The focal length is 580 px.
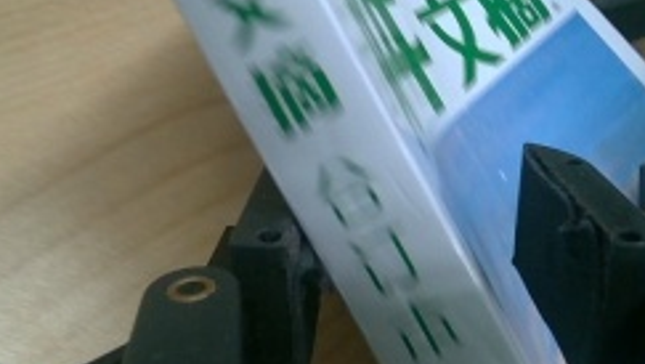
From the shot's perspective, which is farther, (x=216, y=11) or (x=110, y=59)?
(x=110, y=59)

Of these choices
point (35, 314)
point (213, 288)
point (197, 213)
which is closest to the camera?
point (213, 288)

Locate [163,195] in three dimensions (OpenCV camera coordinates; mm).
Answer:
(-38, 3, 141)

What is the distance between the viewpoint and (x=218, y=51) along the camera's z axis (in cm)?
7.1

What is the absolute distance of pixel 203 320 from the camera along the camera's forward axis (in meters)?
0.06

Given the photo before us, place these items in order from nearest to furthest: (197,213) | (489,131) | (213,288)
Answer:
(213,288) → (197,213) → (489,131)

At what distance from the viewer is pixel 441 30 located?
0.17 m

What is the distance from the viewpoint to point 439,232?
2.82 inches

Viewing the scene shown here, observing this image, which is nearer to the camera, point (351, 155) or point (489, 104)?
point (351, 155)

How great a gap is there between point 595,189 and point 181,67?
0.11 metres

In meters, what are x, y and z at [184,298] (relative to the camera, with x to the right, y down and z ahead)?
(-0.016, 0.013, 0.067)

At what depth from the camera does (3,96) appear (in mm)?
136

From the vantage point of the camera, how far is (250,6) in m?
0.07

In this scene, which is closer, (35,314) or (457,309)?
(457,309)

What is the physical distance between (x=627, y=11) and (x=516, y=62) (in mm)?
63

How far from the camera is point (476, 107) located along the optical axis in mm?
167

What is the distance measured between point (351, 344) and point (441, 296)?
74 millimetres

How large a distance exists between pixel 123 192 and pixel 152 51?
0.136 feet

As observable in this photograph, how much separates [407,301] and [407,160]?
0.061ft

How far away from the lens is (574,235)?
76 millimetres

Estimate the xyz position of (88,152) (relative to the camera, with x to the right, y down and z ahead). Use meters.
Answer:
(-0.054, -0.007, 0.138)

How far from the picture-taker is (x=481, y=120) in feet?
0.54
